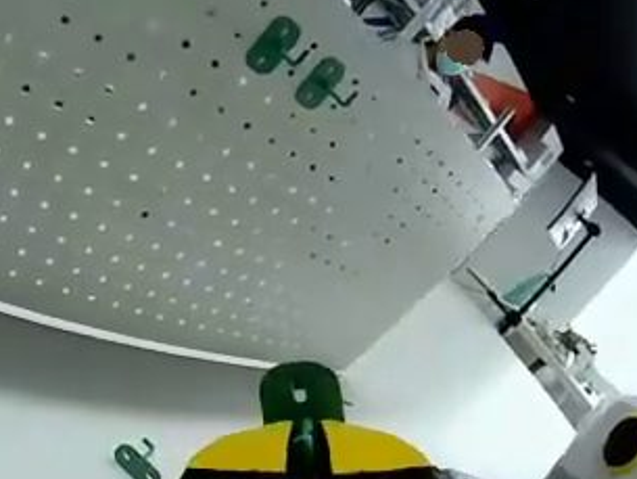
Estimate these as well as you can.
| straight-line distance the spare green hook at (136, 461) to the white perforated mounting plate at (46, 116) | 26.5 cm |
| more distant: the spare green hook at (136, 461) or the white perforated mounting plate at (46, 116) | the spare green hook |
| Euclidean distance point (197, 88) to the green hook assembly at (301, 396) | 22.8 cm |
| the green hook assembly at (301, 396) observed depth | 12.6 cm |
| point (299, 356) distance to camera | 57.9 cm |
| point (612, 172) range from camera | 435.0 cm |
